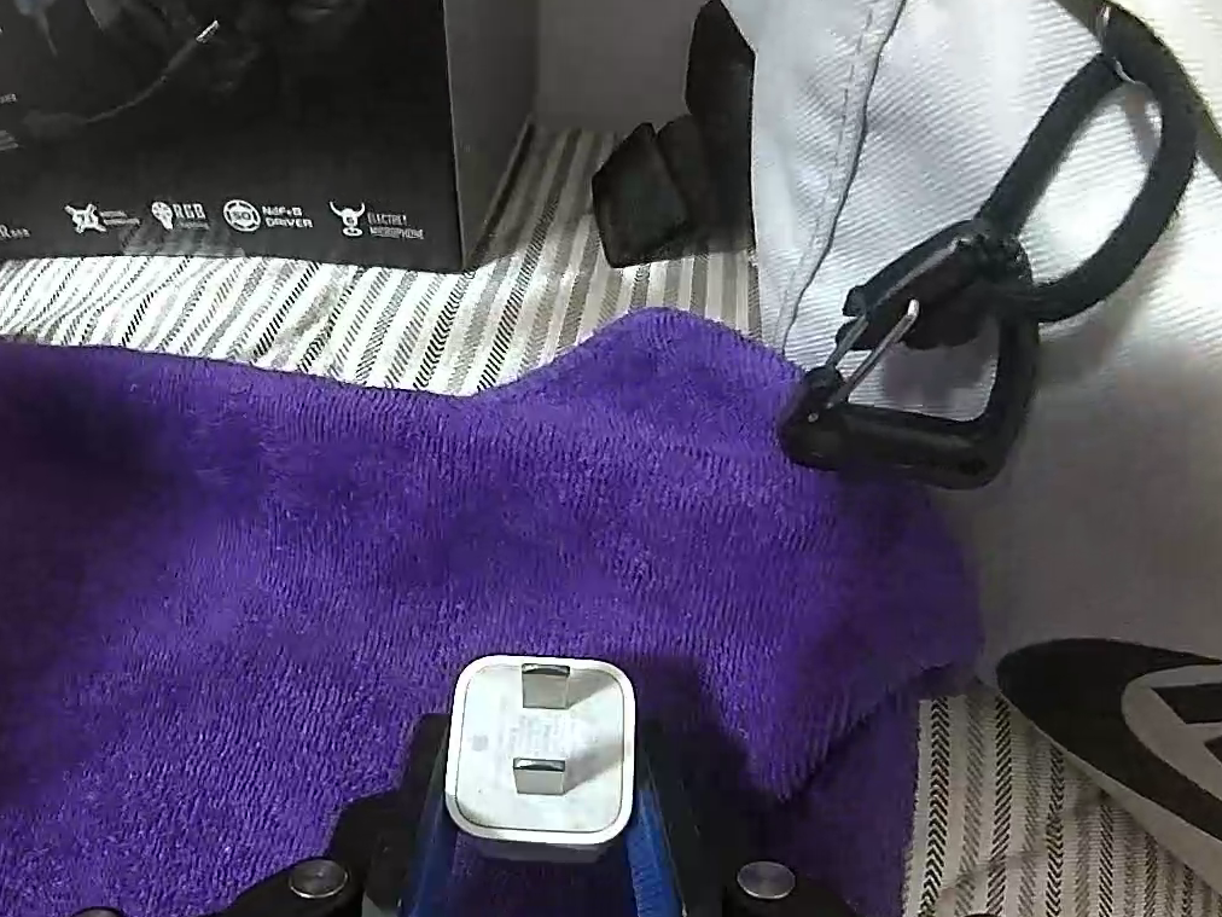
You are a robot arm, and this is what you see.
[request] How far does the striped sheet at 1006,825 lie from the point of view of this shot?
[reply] 12.3 cm
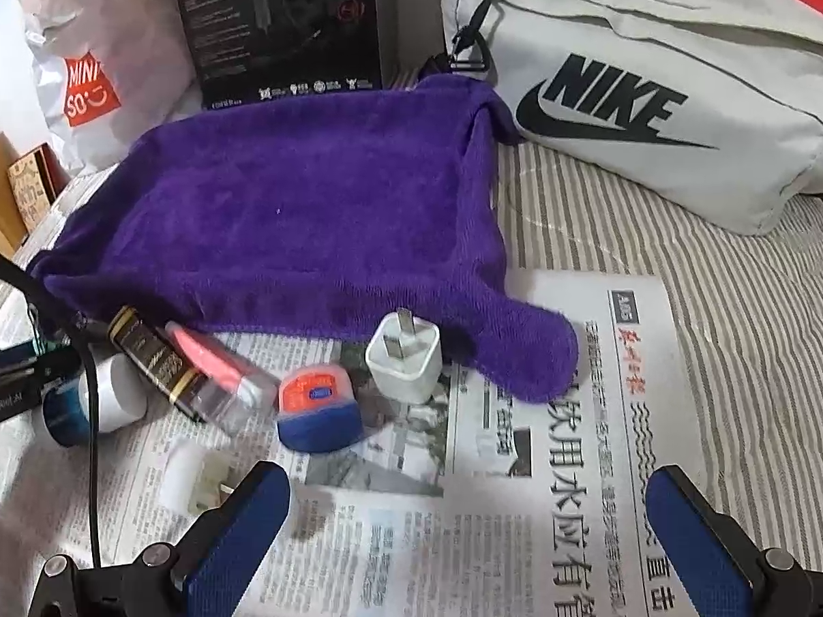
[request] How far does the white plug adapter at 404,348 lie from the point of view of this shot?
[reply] 16.8 cm
